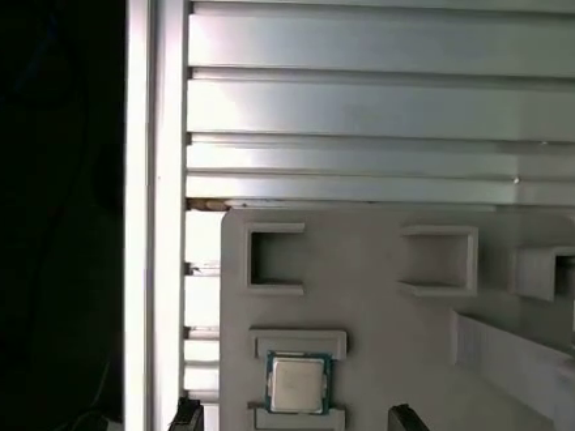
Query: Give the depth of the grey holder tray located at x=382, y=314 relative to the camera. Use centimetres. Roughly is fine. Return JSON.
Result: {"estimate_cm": 31}
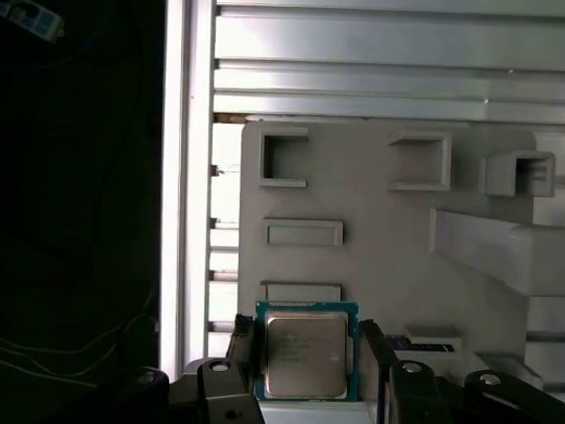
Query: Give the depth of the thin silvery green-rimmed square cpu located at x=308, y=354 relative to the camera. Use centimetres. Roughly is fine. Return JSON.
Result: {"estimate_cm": 15}
